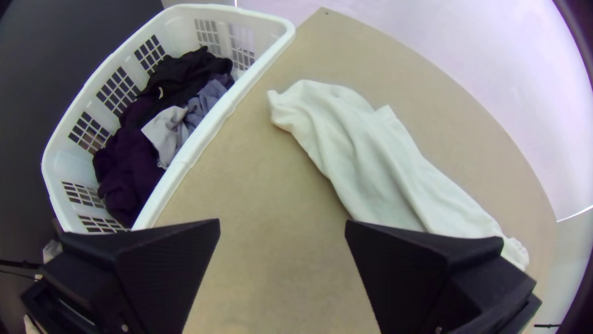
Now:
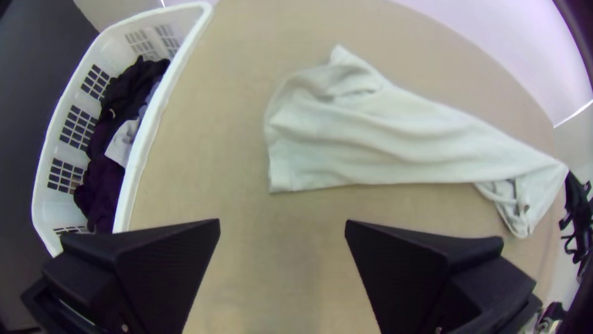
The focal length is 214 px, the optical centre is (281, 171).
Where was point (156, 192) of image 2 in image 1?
[200, 194]
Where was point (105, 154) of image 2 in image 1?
[142, 130]
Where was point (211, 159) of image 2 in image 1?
[266, 183]
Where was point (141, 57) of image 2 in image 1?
[205, 47]
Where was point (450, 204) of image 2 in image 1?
hidden
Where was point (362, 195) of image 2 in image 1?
hidden
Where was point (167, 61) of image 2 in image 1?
[230, 62]
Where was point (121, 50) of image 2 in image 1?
[186, 32]
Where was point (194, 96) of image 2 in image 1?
[262, 115]
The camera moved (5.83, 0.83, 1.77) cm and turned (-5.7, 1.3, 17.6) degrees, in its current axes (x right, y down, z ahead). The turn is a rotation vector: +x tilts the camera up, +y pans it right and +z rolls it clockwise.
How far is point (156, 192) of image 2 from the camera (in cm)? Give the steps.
In image 1: (200, 194)
Lens distortion: too large to triangulate
Depth by eye ≈ 23.1 cm
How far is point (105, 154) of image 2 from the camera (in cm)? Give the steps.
In image 1: (142, 130)
Lens distortion: too large to triangulate
Depth by eye ≈ 33.6 cm
